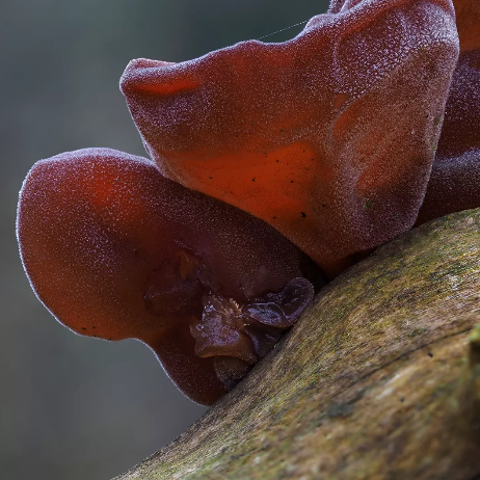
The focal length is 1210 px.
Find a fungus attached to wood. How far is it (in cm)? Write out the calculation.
Location: (158, 267)
Opposite edges: (21, 192), (281, 331)
Span in the image = √((281 − 21)² + (331 − 192)²) = 295 px
True span ≈ 2.7 cm
Distance from the camera = focal length × true span / span in the image = 1210 × 2.7 / 295 = 11.1 cm
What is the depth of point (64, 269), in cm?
11.0
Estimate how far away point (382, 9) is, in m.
0.095
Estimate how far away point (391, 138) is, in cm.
10.2
